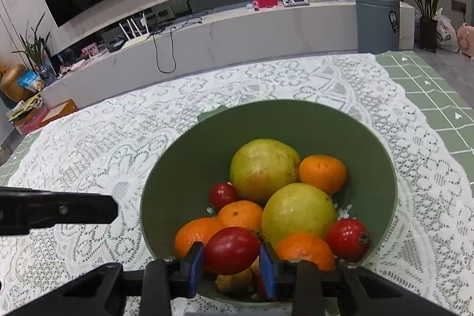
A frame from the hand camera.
Operator: Would a robot be mistaken if it reported that the cherry tomato located at (348, 238) appears left of the big yellow-green fruit located at (264, 166) in the camera image?
A: no
B: yes
Robot: B
Operator: If the cherry tomato located at (348, 238) slid into the red tomato located at (233, 247), which way would the red tomato located at (233, 247) get knocked from the camera's view, right or left?
A: left
B: right
Robot: A
Operator: Suppose a depth sensor's output is colored so far things are bright and near things are dark. Which of the red tomato located at (233, 247) or the big yellow-green fruit located at (264, 166) shows up darker?
A: the big yellow-green fruit
B: the red tomato
Robot: B
